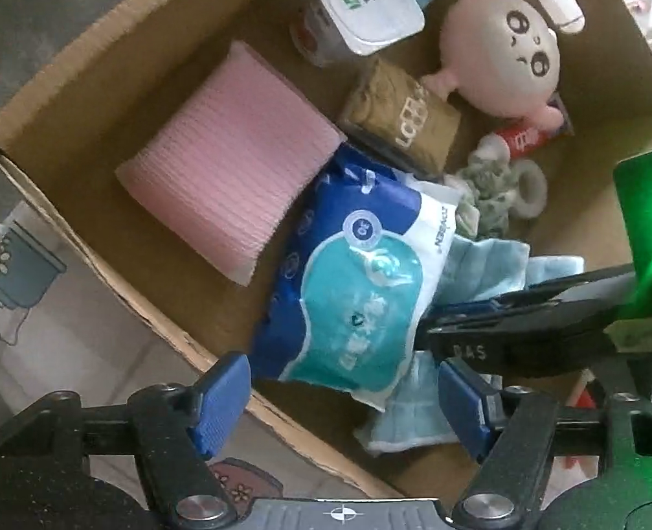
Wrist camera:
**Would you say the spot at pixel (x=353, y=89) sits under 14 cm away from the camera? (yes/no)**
no

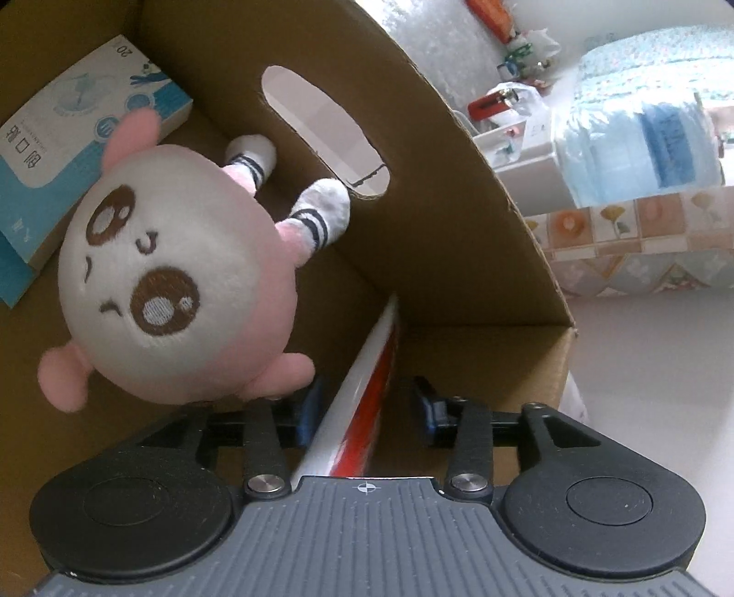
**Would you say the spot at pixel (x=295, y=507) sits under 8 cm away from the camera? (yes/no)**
yes

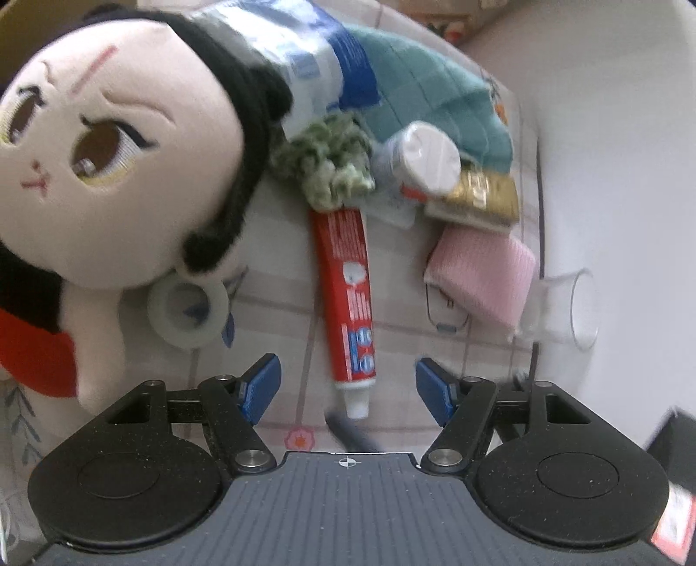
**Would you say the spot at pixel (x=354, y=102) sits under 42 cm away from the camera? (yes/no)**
yes

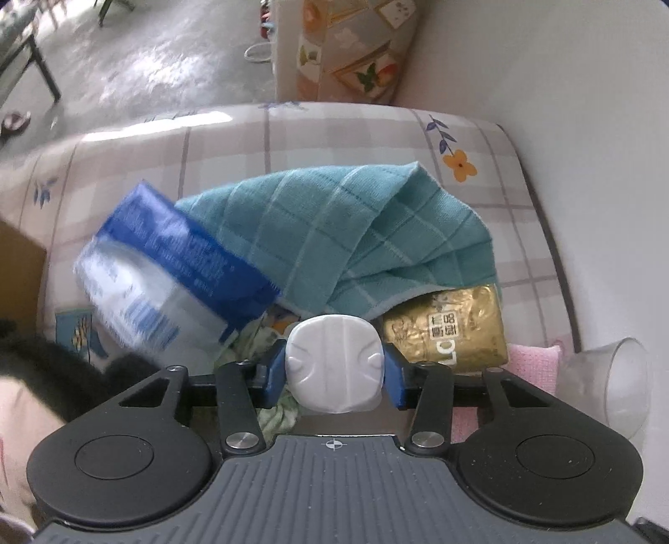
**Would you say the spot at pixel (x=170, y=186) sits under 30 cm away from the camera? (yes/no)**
yes

